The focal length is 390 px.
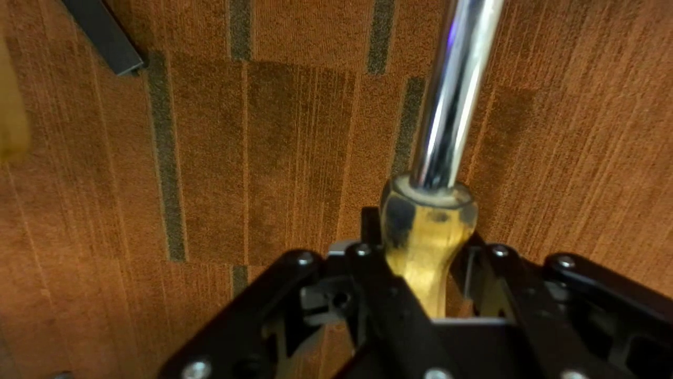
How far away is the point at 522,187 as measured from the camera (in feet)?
3.647

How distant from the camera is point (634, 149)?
1070mm

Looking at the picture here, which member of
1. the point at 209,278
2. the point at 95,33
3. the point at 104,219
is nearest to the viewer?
the point at 95,33

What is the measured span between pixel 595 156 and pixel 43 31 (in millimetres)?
1405

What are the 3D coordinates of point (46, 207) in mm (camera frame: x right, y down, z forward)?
(-801, 47, 1056)

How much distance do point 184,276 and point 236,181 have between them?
38.1 cm

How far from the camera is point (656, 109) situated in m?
1.014

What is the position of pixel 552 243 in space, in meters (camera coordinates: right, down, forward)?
(0.674, 0.169, 1.219)

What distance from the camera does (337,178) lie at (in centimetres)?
106.1

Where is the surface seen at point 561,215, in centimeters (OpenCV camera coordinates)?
(67.0, 7.5, 116.6)

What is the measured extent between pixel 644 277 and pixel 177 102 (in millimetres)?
1566

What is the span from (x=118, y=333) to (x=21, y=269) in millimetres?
349

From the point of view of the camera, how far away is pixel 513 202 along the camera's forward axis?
113.6cm

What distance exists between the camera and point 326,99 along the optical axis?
0.957 metres

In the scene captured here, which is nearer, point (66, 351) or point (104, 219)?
point (104, 219)

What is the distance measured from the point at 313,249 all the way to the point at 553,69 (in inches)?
31.60

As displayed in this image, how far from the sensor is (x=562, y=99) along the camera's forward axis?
991mm

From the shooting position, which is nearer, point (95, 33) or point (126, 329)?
point (95, 33)

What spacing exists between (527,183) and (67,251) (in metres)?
1.346

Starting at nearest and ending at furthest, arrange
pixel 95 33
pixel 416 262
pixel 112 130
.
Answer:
pixel 416 262, pixel 95 33, pixel 112 130

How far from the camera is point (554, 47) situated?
36.52 inches

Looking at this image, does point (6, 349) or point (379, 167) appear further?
point (6, 349)

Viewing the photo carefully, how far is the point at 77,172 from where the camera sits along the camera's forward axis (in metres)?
1.012
